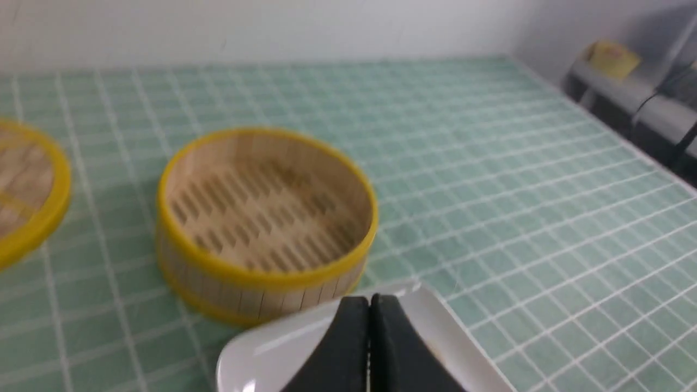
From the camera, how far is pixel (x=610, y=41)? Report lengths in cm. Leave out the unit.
132

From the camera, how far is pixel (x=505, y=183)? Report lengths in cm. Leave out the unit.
76

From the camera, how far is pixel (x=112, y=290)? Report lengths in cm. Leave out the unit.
44

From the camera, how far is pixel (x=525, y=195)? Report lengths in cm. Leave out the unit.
75

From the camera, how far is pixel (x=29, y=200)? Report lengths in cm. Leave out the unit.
46

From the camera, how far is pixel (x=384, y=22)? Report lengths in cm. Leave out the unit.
91

